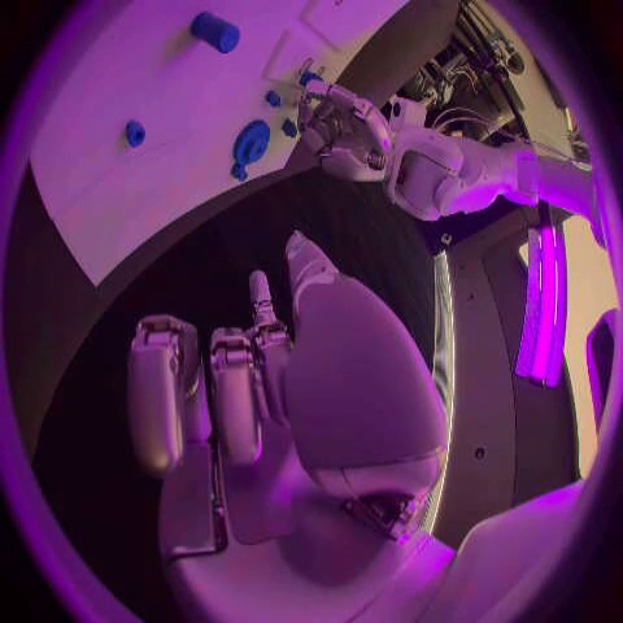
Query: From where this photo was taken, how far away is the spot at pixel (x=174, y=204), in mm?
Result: 170
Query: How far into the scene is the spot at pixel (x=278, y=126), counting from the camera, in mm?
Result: 217
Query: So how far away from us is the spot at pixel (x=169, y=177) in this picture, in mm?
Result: 133
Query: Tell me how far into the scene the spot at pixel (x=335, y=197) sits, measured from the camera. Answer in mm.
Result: 1119
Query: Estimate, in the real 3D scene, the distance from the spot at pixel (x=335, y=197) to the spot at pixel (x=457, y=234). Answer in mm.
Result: 2491
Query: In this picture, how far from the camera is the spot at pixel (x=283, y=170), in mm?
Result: 381
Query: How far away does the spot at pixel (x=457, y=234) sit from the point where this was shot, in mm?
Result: 2123
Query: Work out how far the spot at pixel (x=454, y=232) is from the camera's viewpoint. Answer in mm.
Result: 2133
